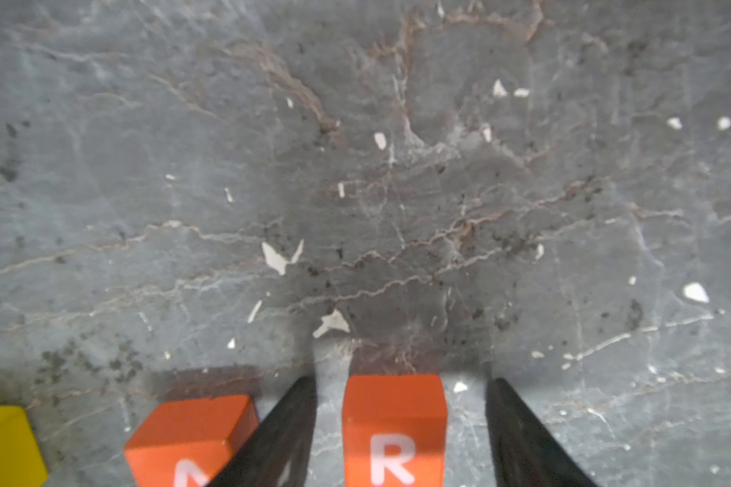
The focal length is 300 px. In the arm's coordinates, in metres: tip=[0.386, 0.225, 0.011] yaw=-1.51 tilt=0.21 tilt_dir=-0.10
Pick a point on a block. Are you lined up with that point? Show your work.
Block: at (395, 407)
Where the gripper would land: (407, 390)
Offset right in the image ≈ -0.004 m
Offset up in the image ≈ 0.004 m
Image right, in the arm's axes = (cos(yaw), sin(yaw)) = (cos(-1.51), sin(-1.51)) = (0.061, -0.998)
Image up, in the arm's axes = (-sin(yaw), cos(yaw)) = (0.998, 0.061)
Move = offset right · image right + offset up · image up = -0.004 · (0.061, -0.998) + 0.004 · (0.998, 0.061) = (0.004, 0.004) m
New position = tip + move = (0.386, 0.225) + (0.004, 0.004) = (0.390, 0.229) m
Distance to move = √(0.004² + 0.004²) = 0.006 m
Lined up (within 0.02 m)? 0.006 < 0.02, so yes
